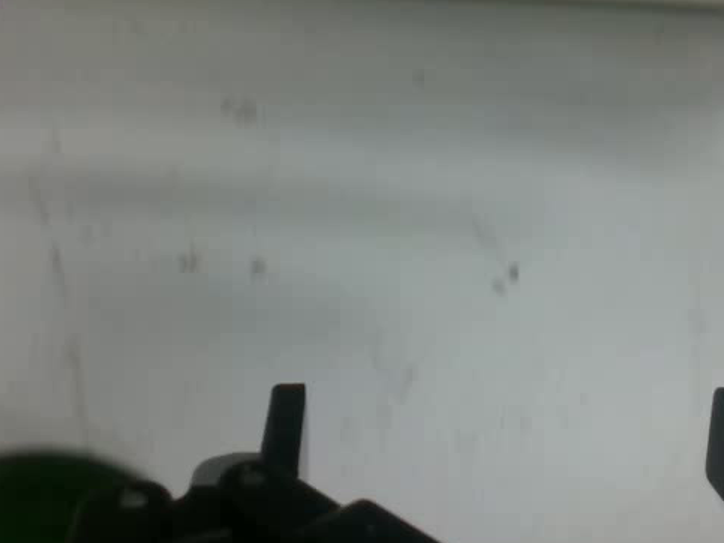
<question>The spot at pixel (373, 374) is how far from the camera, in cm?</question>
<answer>Approx. 35 centimeters</answer>
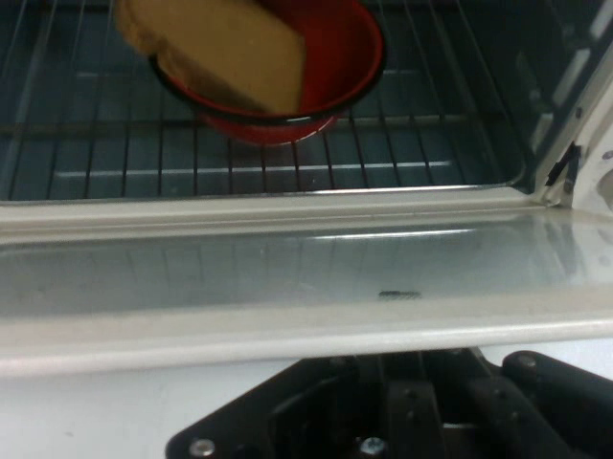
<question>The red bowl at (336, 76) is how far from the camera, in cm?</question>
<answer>Approx. 41 centimeters</answer>
